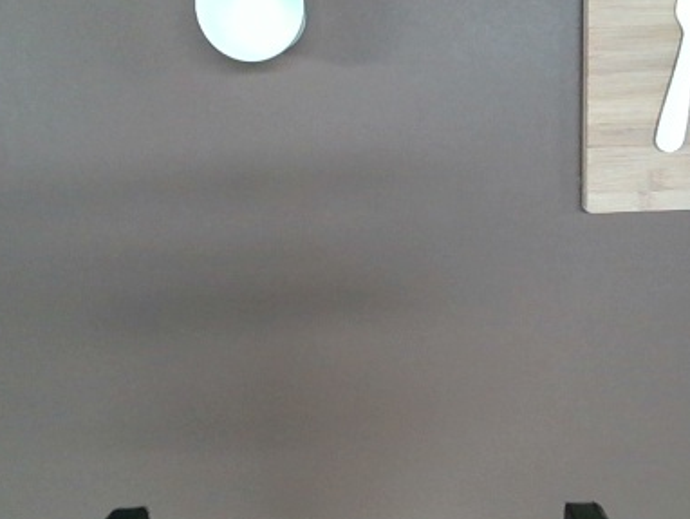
Query: Find the real distance, not the image one, between point x=60, y=245 and point x=297, y=198. Answer in cm.
Result: 21.7 cm
Query: Let me know the depth of point x=327, y=498. Answer in cm.
Result: 67.2 cm
Query: Is point x=297, y=198 less than 80 cm out from the lens?
Result: yes
Query: depth of point x=190, y=460
Answer in cm.
Result: 67.7 cm
Query: how far is point x=327, y=498 from point x=129, y=199 in real life
Answer in cm.
Result: 33.1 cm
Query: camera to point x=60, y=245 distance pls
Answer in cm.
Result: 64.1 cm
